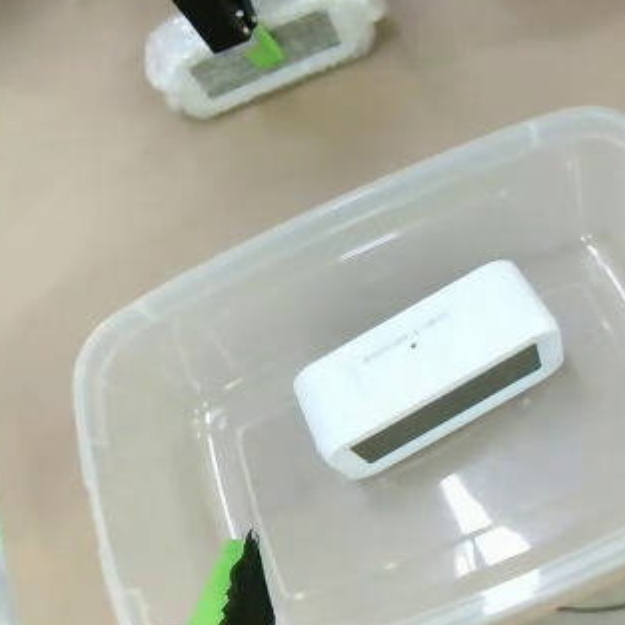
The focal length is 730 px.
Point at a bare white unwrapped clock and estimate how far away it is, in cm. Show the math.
Location: (424, 366)
Endpoints: (312, 437), (544, 304)
Size in the image = sqrt((544 - 312)**2 + (437 - 304)**2) = 267 px
True size ~ 13.2 cm
Depth = focal length * true size / size in the image = 730 * 13.2 / 267 = 36.1 cm
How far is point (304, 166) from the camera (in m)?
0.50
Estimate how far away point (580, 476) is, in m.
0.39
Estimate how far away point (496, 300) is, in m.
0.36
